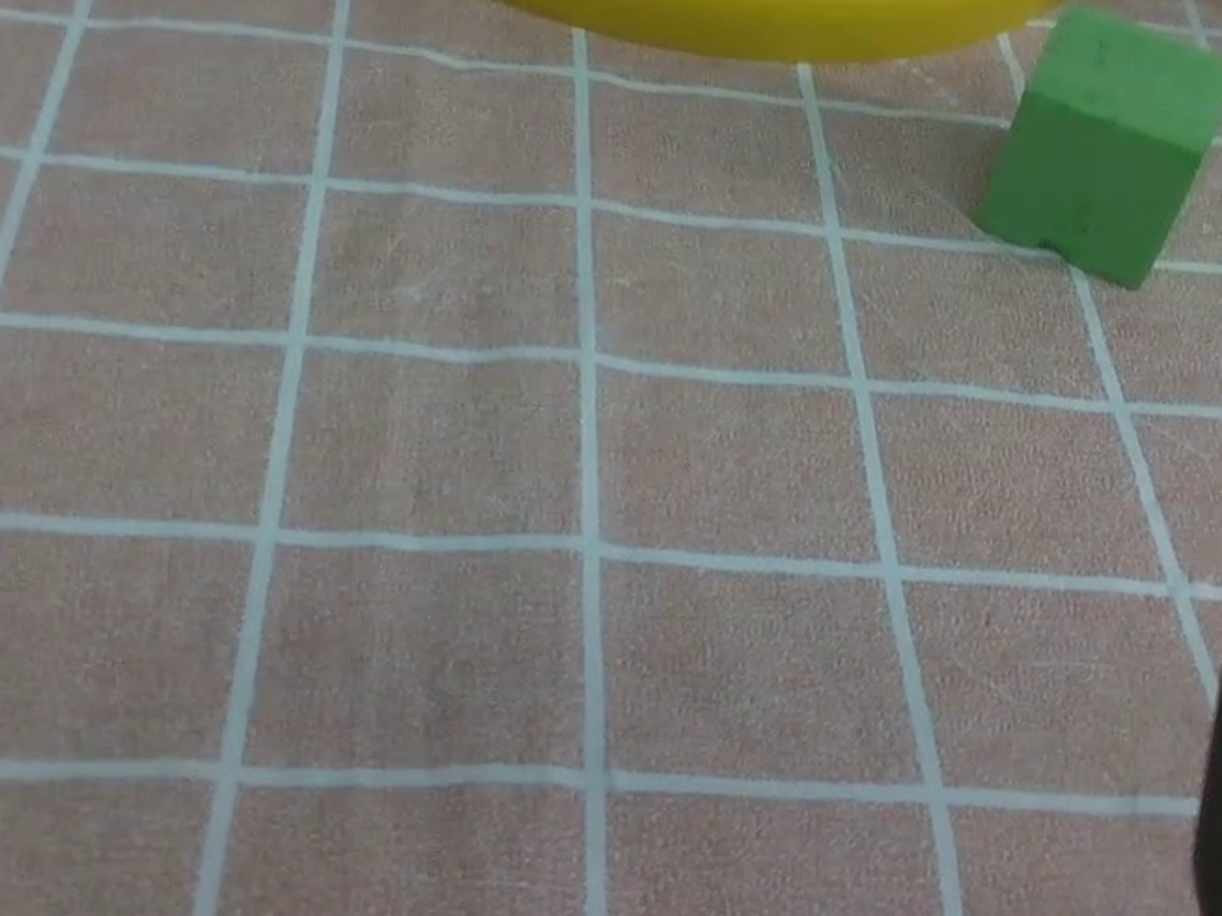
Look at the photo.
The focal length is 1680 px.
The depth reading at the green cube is 308 mm.
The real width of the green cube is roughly 34 mm.
